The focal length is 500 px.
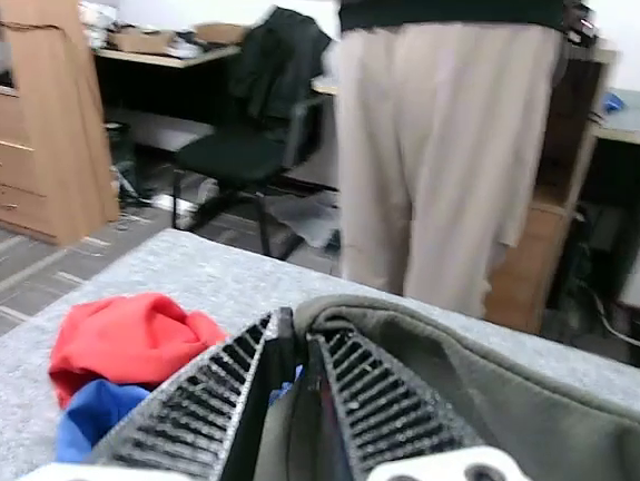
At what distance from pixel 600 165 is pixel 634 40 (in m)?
0.391

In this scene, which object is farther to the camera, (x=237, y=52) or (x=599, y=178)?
(x=237, y=52)

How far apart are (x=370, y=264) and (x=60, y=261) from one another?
4.625 ft

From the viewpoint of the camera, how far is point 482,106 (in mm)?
721

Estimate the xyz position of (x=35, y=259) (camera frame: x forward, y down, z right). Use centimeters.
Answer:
(192.0, 7.3, -107.7)

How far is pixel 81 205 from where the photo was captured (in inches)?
79.71

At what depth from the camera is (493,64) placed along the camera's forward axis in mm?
691

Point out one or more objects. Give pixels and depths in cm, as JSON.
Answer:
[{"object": "crumpled red garment", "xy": [126, 332], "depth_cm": 44.3}]

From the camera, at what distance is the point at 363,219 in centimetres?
92.9

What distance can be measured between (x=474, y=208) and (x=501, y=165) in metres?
0.080

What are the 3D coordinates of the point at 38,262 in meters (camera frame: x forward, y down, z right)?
(1.902, 0.081, -1.054)

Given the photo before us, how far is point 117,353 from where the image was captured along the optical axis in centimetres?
42.6

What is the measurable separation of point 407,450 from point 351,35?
77.3 cm

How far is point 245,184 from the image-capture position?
1.599 metres

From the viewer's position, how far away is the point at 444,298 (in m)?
0.897

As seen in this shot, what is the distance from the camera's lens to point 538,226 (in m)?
1.158

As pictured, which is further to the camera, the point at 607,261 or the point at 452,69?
the point at 607,261

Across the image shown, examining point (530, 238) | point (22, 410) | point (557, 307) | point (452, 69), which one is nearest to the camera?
point (22, 410)
